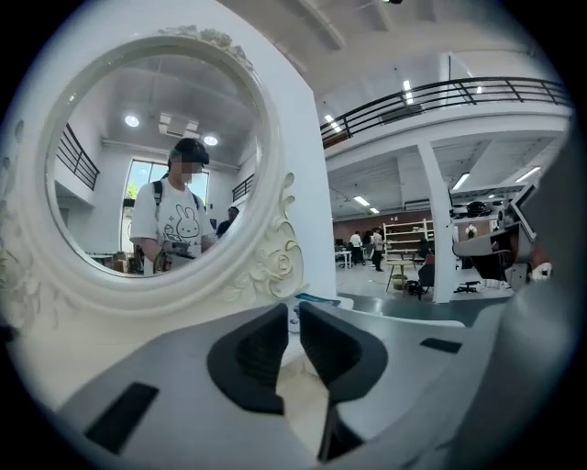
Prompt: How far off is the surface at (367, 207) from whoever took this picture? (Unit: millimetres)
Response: approx. 4769 millimetres

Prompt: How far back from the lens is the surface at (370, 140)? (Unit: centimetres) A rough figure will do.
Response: approx. 198 centimetres

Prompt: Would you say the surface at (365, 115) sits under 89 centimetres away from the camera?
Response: no

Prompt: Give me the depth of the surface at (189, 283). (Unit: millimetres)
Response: approx. 164 millimetres

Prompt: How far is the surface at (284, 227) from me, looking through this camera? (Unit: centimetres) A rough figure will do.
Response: approx. 32 centimetres

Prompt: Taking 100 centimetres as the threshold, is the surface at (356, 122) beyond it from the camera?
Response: yes

